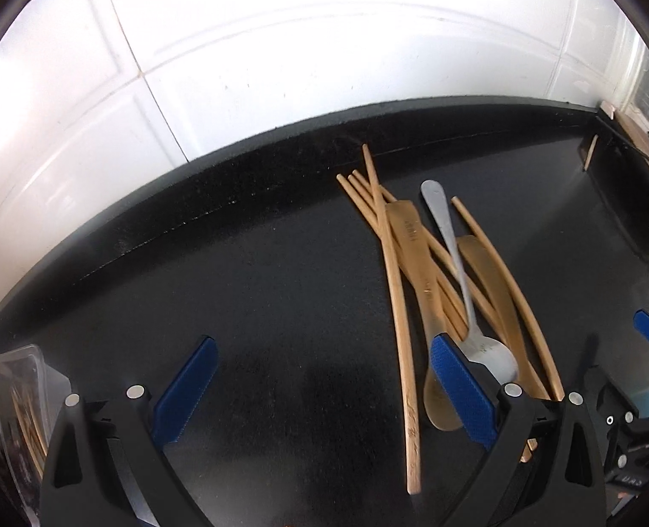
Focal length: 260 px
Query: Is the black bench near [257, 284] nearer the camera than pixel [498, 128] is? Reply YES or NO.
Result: YES
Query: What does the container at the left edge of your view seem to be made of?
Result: Clear plastic
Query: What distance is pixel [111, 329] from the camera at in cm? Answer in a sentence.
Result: Looking through the camera, pixel [111, 329] is about 15.5 centimeters away.
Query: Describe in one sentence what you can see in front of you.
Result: A pile of wooden sticks and utensils with a metal spoon lies on a black surface in front of a white tiled wall, with a clear container at the left edge and my blue-padded gripper fingers in view.
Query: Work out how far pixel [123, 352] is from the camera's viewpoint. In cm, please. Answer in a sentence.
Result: Seen from the camera, pixel [123, 352] lies at a depth of 14.6 centimeters.
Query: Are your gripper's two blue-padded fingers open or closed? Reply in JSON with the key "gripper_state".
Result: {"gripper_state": "open"}
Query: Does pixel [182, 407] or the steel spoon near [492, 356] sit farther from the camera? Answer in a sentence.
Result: Comparing the steel spoon near [492, 356] and pixel [182, 407], the more distant object is the steel spoon near [492, 356].
